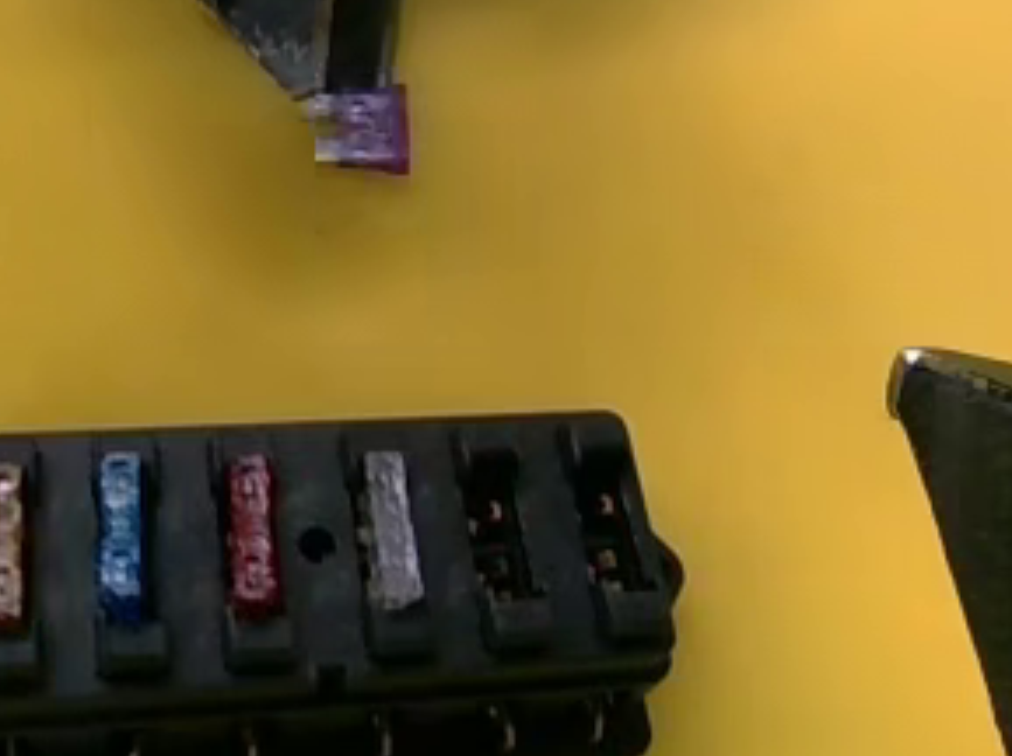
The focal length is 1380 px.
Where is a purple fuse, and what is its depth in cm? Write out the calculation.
Position in the image: (358, 124)
Edge pixels: (316, 138), (407, 128)
Span in the image = sqrt((407 - 316)^2 + (138 - 128)^2) = 92 px
Real span ≈ 1.5 cm
Distance = focal length * real span / span in the image = 1380 * 1.5 / 92 = 22.5 cm
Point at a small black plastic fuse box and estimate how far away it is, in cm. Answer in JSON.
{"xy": [372, 603], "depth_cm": 16.2}
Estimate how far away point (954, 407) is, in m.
0.096
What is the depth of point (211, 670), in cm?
15.9
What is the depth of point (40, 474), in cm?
16.9
